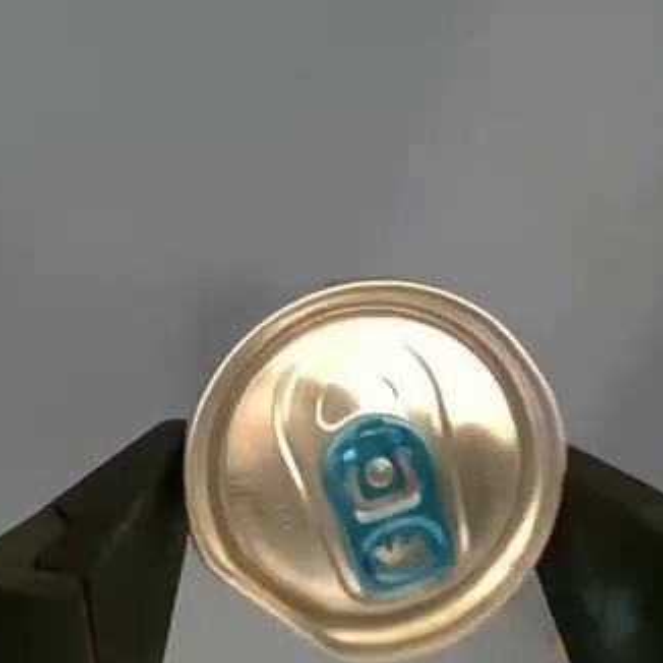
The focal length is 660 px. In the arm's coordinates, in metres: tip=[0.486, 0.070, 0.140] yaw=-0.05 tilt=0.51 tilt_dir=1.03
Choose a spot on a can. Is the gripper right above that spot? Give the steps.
Can: pixel (373, 460)
Where the gripper would land: (364, 462)
Gap right in the image ≈ -0.006 m
Gap up in the image ≈ 0.002 m
Image right, in the arm's axes = (cos(yaw), sin(yaw)) = (cos(-0.05), sin(-0.05)) = (0.999, -0.050)
Image up, in the arm's axes = (-sin(yaw), cos(yaw)) = (0.050, 0.999)
Move = gap right × image right + gap up × image up = -0.006 × (0.999, -0.050) + 0.002 × (0.050, 0.999) = (-0.006, 0.002) m
New position = tip + move = (0.486, 0.070) + (-0.006, 0.002) = (0.480, 0.072) m
Length of the move = √((-0.006)² + 0.002²) = 0.006 m
Lined up (within 0.02 m)? 0.006 < 0.02, so yes
